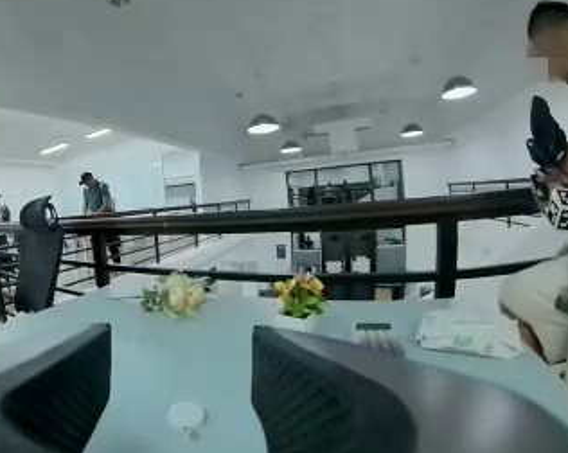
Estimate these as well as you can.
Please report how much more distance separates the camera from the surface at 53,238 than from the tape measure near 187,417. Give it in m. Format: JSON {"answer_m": 0.55}
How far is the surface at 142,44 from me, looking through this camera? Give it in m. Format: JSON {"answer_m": 2.66}
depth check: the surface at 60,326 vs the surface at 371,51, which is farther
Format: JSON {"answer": "surface at 371,51"}
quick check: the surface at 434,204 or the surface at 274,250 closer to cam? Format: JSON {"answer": "surface at 434,204"}
